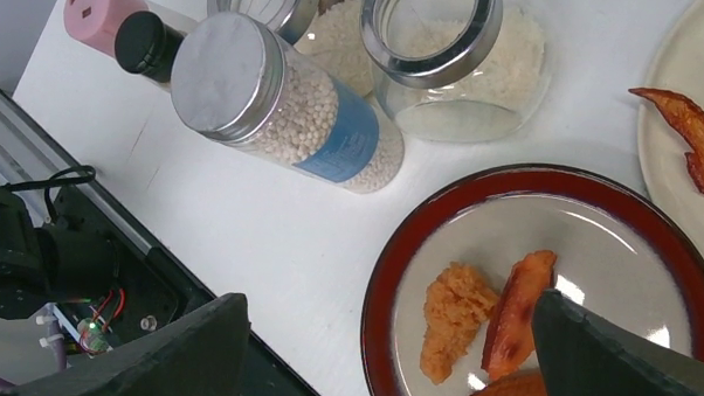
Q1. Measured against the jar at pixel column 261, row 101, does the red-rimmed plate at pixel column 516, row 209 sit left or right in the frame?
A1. Right.

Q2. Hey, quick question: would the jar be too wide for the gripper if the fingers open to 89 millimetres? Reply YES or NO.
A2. NO.

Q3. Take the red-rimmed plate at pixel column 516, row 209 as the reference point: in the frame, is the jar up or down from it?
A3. Up.

